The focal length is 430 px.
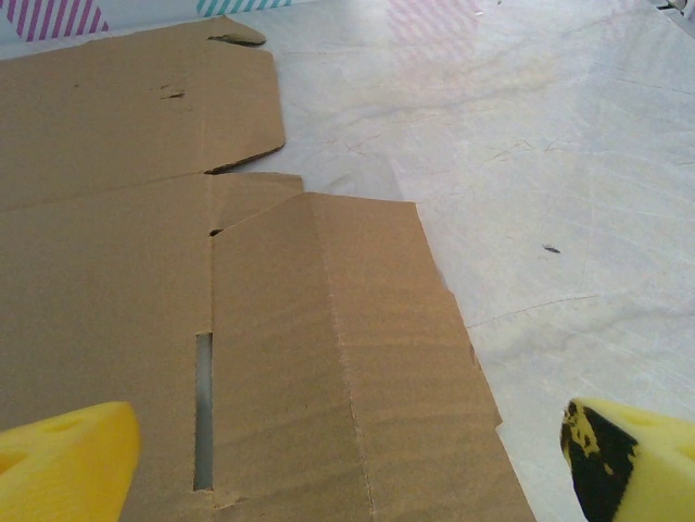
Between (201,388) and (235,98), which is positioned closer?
(201,388)

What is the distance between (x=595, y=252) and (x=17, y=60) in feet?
1.562

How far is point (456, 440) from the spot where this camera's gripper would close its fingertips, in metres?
0.068

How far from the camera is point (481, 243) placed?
0.651 ft

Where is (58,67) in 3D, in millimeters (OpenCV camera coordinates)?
(-239, -163, 355)

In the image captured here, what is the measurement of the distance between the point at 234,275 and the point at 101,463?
0.112 meters

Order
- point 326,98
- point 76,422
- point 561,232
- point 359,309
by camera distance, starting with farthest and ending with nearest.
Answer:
1. point 326,98
2. point 561,232
3. point 359,309
4. point 76,422

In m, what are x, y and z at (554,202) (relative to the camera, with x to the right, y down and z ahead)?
(0.104, -0.029, 0.209)

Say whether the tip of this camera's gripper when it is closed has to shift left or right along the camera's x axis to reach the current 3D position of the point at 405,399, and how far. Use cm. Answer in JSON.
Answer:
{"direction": "right", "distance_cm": 2.0}

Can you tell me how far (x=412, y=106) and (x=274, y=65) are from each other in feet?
0.386

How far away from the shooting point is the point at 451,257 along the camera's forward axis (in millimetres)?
195

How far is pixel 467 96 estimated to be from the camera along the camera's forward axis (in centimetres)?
27.1

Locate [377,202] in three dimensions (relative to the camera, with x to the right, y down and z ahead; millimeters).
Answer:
(17, -28, 202)

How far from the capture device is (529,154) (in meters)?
0.232

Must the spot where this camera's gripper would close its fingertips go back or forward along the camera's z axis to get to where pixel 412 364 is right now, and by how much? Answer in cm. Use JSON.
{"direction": "forward", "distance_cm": 6.2}

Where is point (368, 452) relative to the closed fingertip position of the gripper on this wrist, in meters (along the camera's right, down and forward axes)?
(0.007, 0.025, 0.041)

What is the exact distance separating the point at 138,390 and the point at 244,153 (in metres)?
0.147

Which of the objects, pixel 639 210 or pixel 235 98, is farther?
pixel 235 98

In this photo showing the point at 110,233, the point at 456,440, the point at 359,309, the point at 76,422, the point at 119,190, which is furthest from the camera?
the point at 119,190

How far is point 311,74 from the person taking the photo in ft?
1.010

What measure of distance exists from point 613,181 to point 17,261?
303 mm

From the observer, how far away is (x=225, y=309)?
181 mm

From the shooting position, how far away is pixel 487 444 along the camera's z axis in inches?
5.66

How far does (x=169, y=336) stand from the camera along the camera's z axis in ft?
0.598

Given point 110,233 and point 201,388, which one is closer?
point 201,388

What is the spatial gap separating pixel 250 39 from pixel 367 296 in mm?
279

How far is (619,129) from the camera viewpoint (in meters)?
0.237
